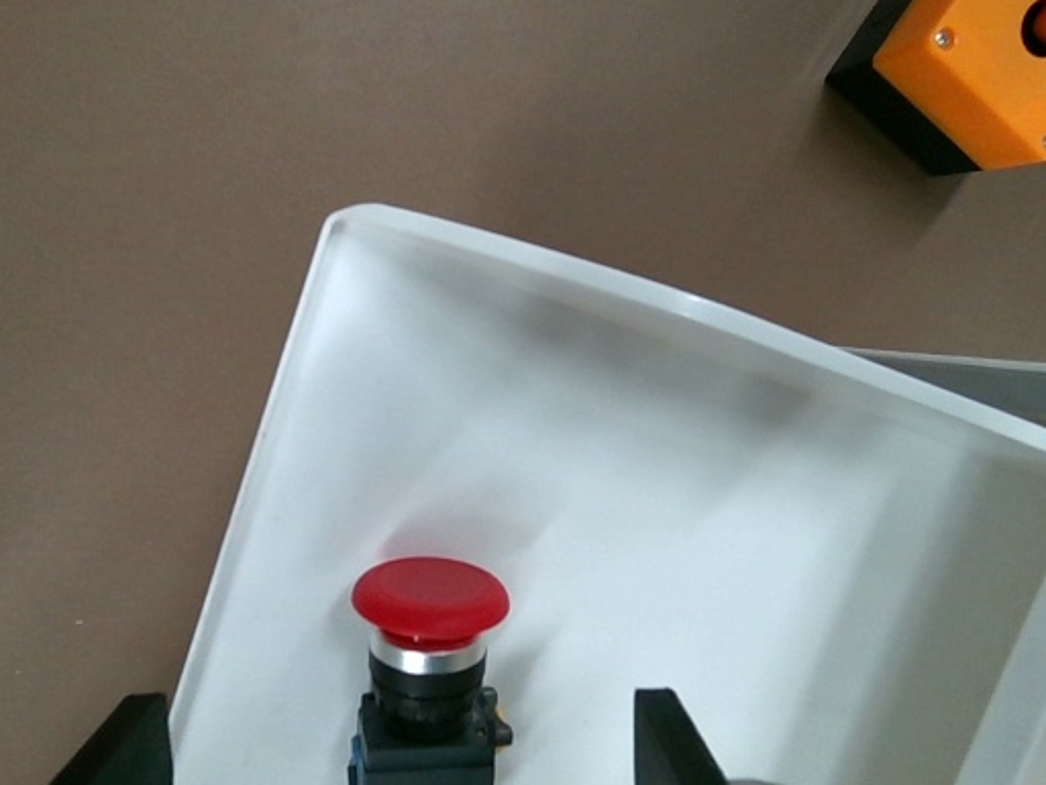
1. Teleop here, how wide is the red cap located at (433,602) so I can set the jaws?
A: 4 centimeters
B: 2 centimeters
A: 4 centimeters
